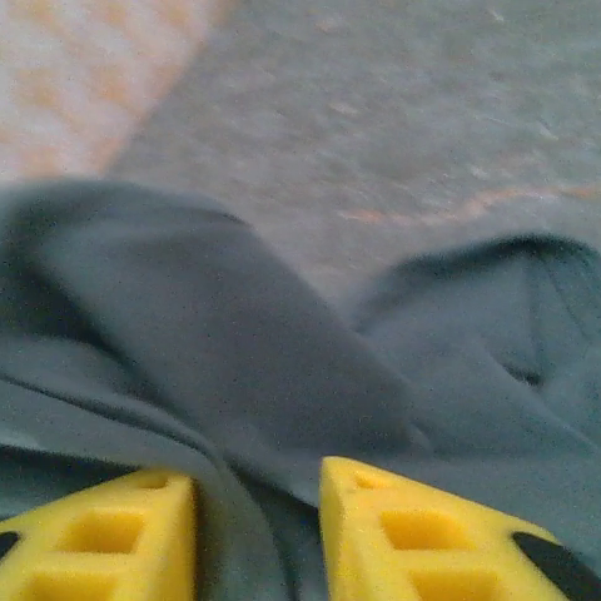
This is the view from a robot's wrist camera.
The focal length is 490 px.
Q1. how much sideways and how much vertical for the gripper to target the cloth located at (x=139, y=326)
Reply in plain English.
A1. 2.8 cm to the left and 1.9 cm up to line up with the cloth located at (x=139, y=326).

Q2. remaining end effector advance to the cloth located at (x=139, y=326)? Tell me briefly.
A2. Estimated 2.6 cm.

